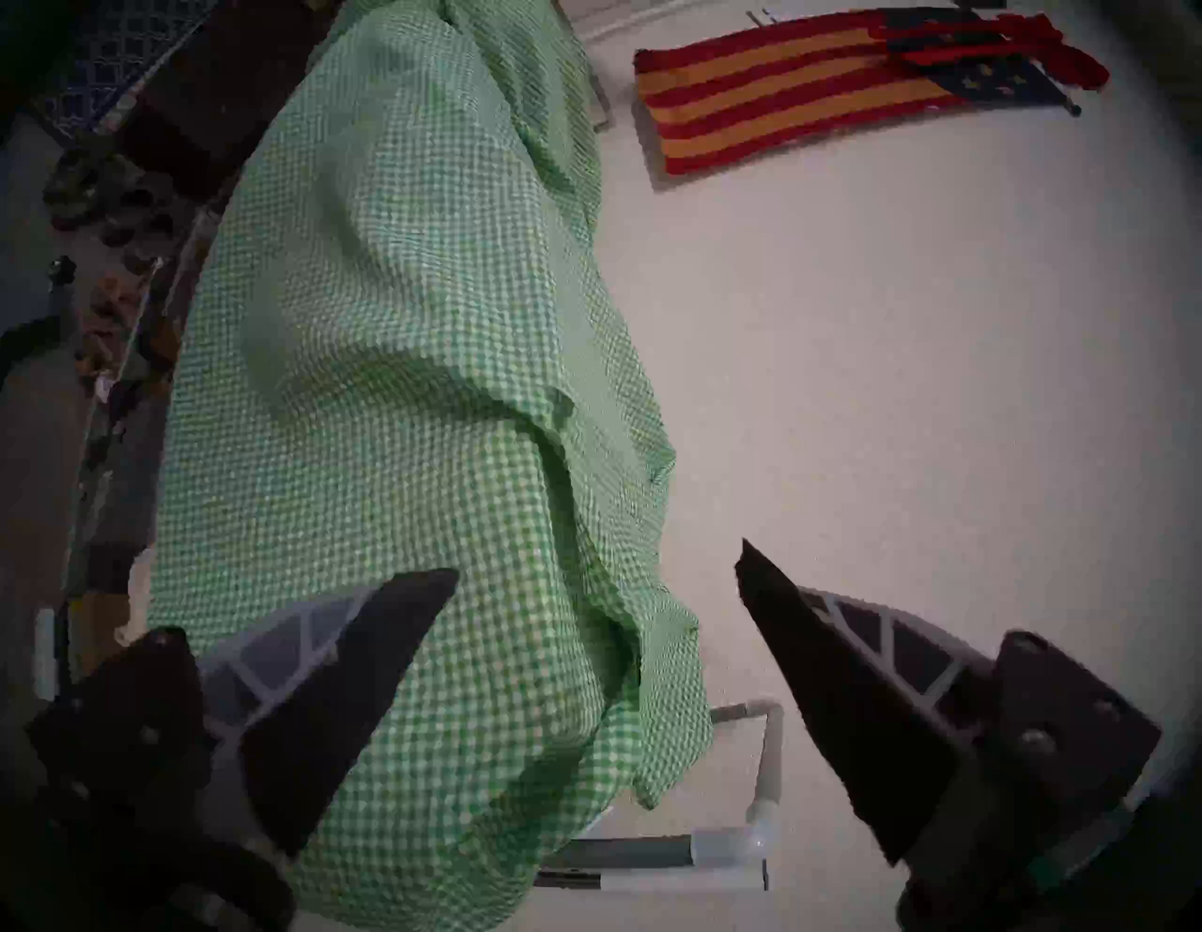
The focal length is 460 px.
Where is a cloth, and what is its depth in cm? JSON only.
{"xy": [411, 383], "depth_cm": 23.4}
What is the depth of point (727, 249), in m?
0.601
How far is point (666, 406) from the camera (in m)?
0.556
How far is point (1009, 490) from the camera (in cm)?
39.9
